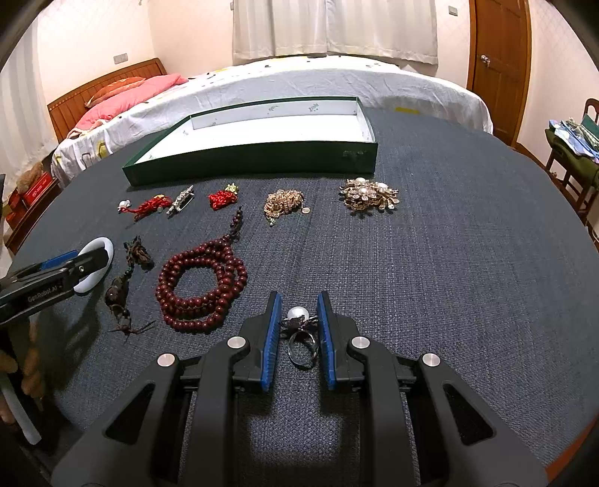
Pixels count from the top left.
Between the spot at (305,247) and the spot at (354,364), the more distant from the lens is the spot at (305,247).
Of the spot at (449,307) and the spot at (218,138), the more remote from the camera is the spot at (218,138).
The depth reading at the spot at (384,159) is twenty-four centimetres.
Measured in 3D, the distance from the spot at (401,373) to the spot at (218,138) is thirty-eight centimetres.
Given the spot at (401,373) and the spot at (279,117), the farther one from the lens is the spot at (279,117).
